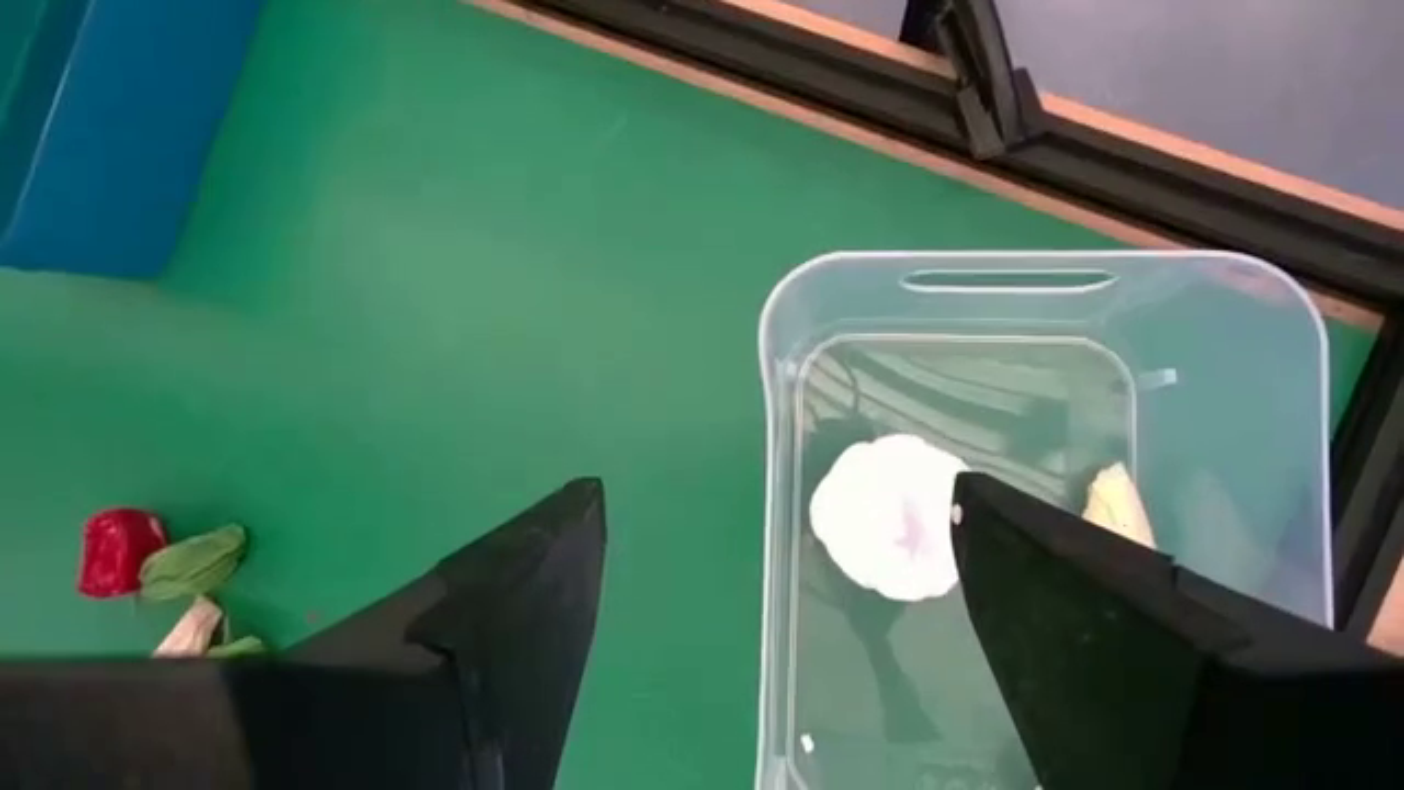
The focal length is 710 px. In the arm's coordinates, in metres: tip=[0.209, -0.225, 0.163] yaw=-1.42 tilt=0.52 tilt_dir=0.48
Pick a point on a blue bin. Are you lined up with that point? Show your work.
Blue bin: at (119, 66)
Where the gripper would land: (804, 497)
Gap right in the picture ≈ -0.247 m
Gap up in the picture ≈ 0.156 m
Picture right, in the arm's axes = (cos(yaw), sin(yaw)) = (cos(-1.42), sin(-1.42)) = (0.150, -0.989)
Picture up, in the arm's axes = (-sin(yaw), cos(yaw)) = (0.989, 0.150)
Move = gap right × picture right + gap up × picture up = -0.247 × (0.150, -0.989) + 0.156 × (0.989, 0.150) = (0.117, 0.268) m
Target = tip + move = (0.209, -0.225) + (0.117, 0.268) = (0.326, 0.043) m
Length of the move = √(0.117² + 0.268²) = 0.292 m
Lined up (within 0.02 m)? 0.292 ≥ 0.02, so no
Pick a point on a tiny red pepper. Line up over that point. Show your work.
Tiny red pepper: at (123, 534)
Where the gripper would land: (804, 497)
Gap right in the picture ≈ -0.270 m
Gap up in the picture ≈ -0.018 m
Picture right, in the arm's axes = (cos(yaw), sin(yaw)) = (cos(-1.42), sin(-1.42)) = (0.150, -0.989)
Picture up, in the arm's axes = (-sin(yaw), cos(yaw)) = (0.989, 0.150)
Move = gap right × picture right + gap up × picture up = -0.270 × (0.150, -0.989) + (-0.018) × (0.989, 0.150) = (-0.058, 0.264) m
Target = tip + move = (0.209, -0.225) + (-0.058, 0.264) = (0.151, 0.039) m
Length of the move = √((-0.058)² + 0.264²) = 0.270 m
Lined up before moving (within 0.02 m)? 0.270 ≥ 0.02, so no
